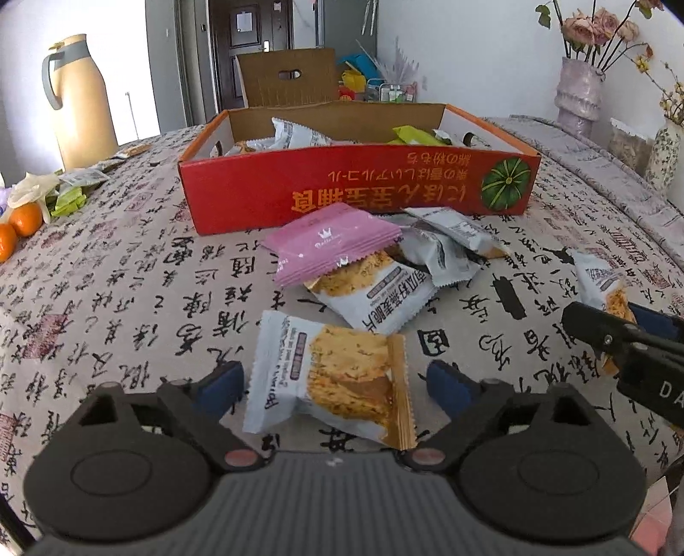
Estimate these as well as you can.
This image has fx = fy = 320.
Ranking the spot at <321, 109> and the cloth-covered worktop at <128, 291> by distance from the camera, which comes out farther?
spot at <321, 109>
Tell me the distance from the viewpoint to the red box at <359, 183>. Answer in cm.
24.7
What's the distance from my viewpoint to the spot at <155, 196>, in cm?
33.4
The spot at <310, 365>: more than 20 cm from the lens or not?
no
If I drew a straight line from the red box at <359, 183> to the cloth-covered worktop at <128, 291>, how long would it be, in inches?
7.9
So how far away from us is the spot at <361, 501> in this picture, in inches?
1.8
